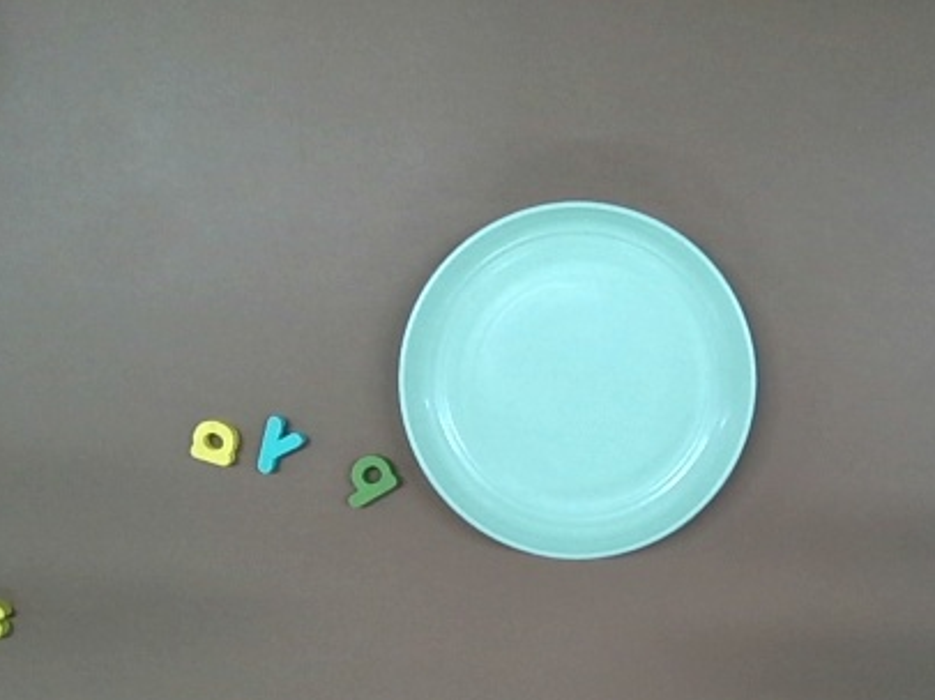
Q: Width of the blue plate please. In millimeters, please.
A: ~197 millimeters
